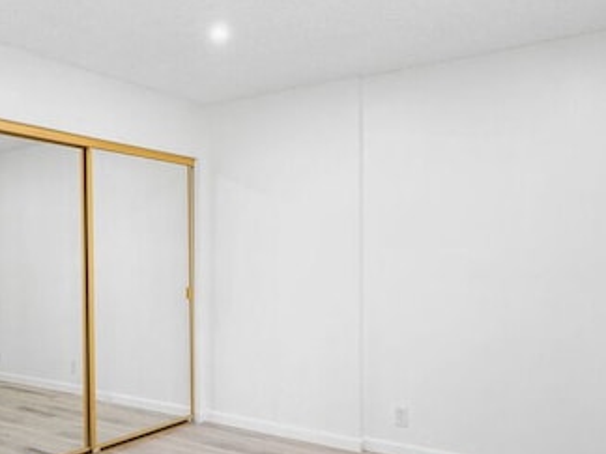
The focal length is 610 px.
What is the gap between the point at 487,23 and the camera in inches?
141

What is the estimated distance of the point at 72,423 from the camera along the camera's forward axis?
387cm

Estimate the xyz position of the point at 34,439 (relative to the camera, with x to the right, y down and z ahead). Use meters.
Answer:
(-1.75, 1.39, 3.67)

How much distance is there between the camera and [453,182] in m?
4.11

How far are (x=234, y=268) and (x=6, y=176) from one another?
1948mm

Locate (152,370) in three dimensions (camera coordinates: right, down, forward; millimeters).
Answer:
(-1161, 1110, 4503)

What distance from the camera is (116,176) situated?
4.24m

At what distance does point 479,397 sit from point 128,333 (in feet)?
7.86

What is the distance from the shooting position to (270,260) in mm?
4715

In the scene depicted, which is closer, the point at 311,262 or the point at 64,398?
the point at 64,398

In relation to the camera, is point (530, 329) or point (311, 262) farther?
point (311, 262)

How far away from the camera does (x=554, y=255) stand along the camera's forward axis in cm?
380

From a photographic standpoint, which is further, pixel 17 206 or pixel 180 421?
pixel 180 421

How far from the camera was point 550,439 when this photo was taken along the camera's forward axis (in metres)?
3.73

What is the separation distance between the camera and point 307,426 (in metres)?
4.47

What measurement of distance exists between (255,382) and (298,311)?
27.4 inches

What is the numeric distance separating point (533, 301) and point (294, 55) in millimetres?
2079

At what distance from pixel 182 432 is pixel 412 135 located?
2.75 metres

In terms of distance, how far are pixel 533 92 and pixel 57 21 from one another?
277cm

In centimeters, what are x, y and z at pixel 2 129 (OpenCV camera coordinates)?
(-177, -58, 341)

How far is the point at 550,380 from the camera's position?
3762 millimetres
